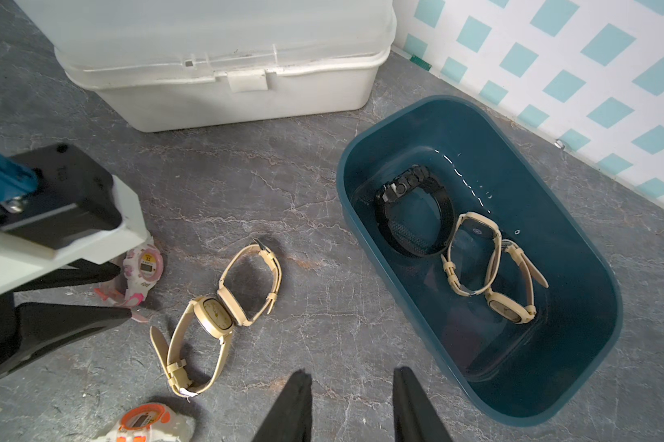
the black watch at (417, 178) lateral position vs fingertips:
60 millimetres to the right
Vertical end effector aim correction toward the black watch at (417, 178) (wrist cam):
up
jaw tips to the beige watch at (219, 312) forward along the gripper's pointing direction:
113 millimetres
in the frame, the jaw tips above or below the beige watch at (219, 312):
below
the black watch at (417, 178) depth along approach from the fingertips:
186 millimetres
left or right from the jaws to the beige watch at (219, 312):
left
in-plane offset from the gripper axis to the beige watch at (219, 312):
110 millimetres to the left, then 65 millimetres down
